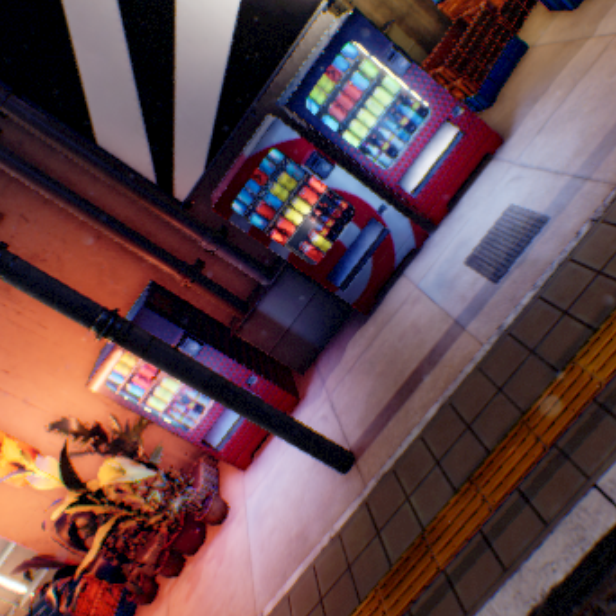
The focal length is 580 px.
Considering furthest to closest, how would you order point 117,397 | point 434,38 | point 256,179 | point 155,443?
point 434,38 > point 155,443 > point 117,397 > point 256,179

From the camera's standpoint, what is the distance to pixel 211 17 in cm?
571

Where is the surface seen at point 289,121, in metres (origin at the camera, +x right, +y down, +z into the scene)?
(-0.22, -2.12, 6.38)

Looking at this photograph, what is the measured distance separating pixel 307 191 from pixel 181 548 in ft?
14.0

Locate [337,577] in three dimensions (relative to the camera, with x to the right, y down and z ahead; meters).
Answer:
(0.22, 2.01, 4.45)

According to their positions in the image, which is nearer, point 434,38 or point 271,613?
point 271,613

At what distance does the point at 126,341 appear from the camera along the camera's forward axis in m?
4.37

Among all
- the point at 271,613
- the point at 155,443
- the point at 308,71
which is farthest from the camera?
the point at 155,443

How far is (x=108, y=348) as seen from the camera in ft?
20.9

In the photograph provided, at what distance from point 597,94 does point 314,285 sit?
3.38m

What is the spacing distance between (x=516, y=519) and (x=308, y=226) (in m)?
4.11

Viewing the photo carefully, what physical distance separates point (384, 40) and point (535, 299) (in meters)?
2.91

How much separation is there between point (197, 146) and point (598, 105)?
3.91 meters

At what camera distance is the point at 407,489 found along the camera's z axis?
4.32 metres

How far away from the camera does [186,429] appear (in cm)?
650

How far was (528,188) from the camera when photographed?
5149 millimetres

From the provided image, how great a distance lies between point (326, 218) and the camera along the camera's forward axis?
6033 mm

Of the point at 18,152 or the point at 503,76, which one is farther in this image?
the point at 503,76

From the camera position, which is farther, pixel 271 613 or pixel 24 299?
pixel 24 299

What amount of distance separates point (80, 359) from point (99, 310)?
2.96 meters

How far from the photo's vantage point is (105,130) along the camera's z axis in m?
5.92

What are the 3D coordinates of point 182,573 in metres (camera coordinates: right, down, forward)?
(-1.44, 3.02, 6.77)

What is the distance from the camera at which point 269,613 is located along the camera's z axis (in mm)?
4934
